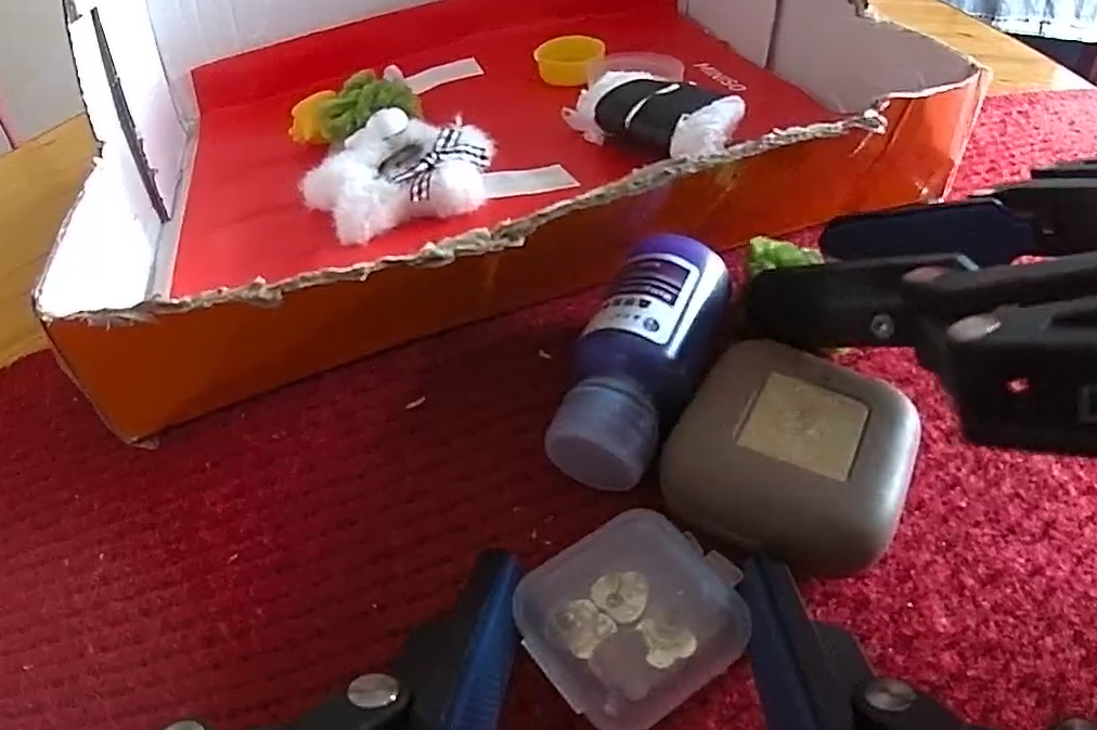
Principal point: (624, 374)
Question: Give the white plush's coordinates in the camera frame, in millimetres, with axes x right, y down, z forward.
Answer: (-68, -66, 181)

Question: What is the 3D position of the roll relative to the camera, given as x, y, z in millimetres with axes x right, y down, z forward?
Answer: (8, -92, 202)

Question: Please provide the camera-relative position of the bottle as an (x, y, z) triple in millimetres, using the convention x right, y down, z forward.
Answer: (3, -8, 131)

